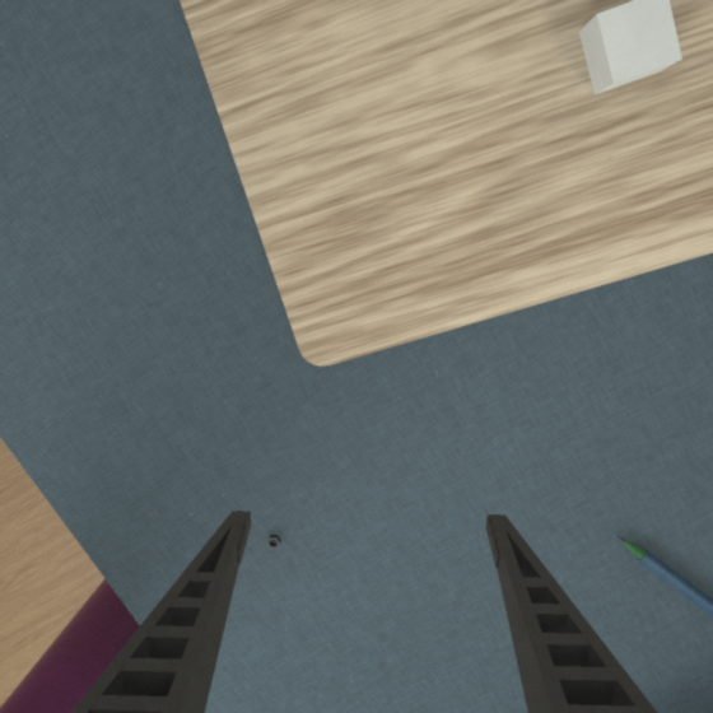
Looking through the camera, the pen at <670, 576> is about 48.0 centimeters away.
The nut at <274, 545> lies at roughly 50.6 centimeters from the camera.
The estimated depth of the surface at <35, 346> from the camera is 48.7 centimeters.
